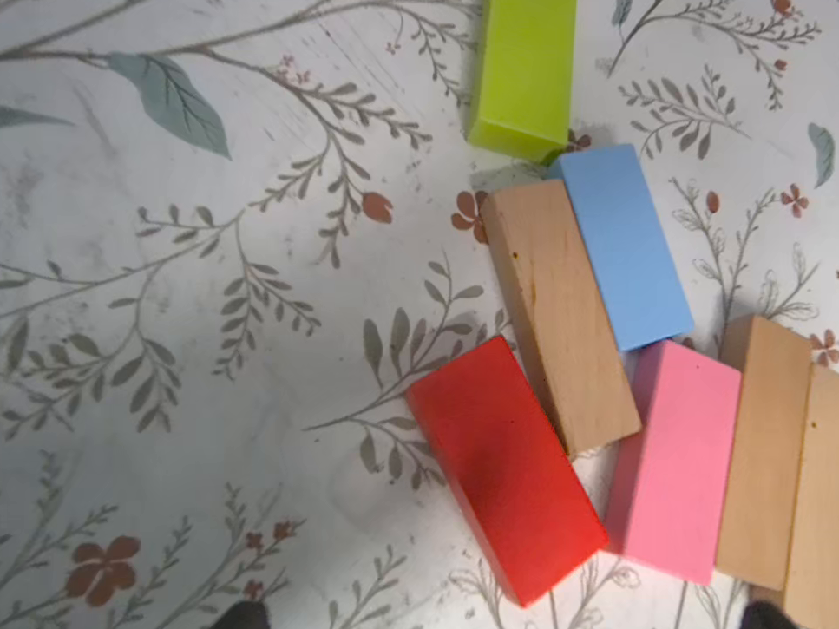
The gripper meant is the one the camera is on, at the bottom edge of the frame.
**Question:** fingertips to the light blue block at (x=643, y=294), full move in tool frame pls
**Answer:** 0.044 metres right, 0.008 metres up and 0.098 metres forward, relative to the hand.

